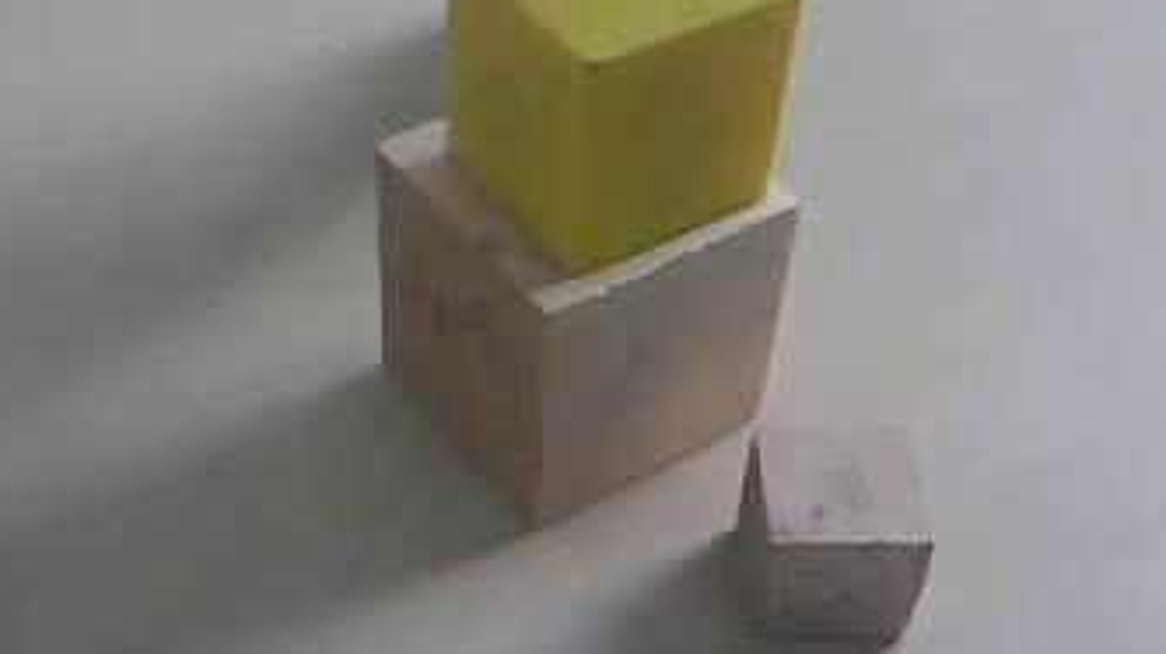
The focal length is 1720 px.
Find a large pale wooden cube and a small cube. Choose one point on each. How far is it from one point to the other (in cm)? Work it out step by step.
Large pale wooden cube: pixel (575, 386), depth ≈ 43.6 cm
Small cube: pixel (831, 529), depth ≈ 42.1 cm
Difference across the image ≈ 7.2 cm
Depth difference = 43.6 - 42.1 = 1.5 cm
Straight-line distance = √(difference across the image² + depth difference²) = √(7.2² + 1.5²) = 7.4 cm
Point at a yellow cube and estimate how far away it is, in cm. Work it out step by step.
Location: (621, 36)
Opposite edges: (455, 80), (791, 72)
Size in pixels = √((791 - 455)² + (80 - 72)²) = 336 px
Real size ≈ 8.0 cm
Distance = focal length × real size / size in pixels = 1720 × 8.0 / 336 = 41.0 cm
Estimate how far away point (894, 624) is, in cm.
44.2
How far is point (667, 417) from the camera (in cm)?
47.0
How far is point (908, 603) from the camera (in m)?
0.436
